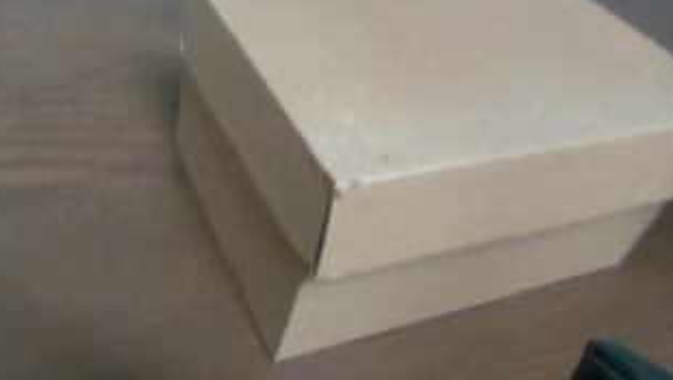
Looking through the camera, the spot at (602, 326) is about 35.0 cm away.
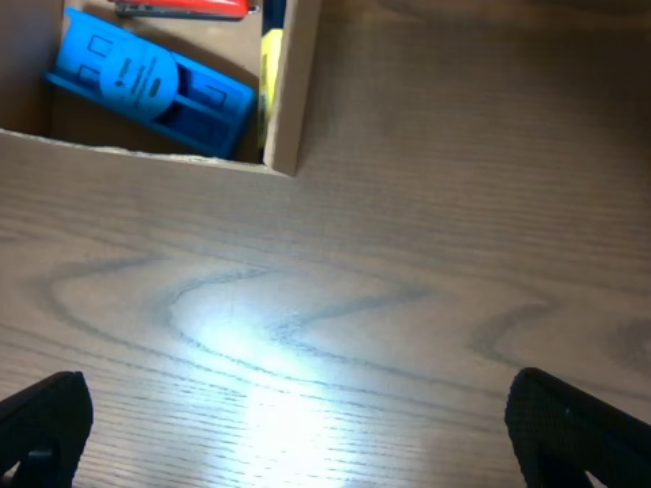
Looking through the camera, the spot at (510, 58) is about 29.8 cm away.
